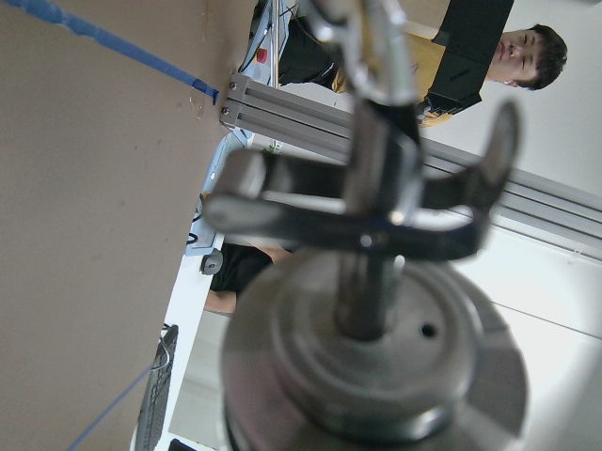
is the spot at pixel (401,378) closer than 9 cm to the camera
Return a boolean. False
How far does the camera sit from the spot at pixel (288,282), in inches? 5.9 in.
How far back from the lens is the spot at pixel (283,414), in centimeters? Roughly 12.7 cm from the viewpoint.
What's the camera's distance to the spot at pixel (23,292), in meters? About 0.295 m from the camera.
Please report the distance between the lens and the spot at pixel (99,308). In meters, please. Somewhere near 0.419 m.
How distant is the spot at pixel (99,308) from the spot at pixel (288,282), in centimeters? That's roughly 33.5 cm.
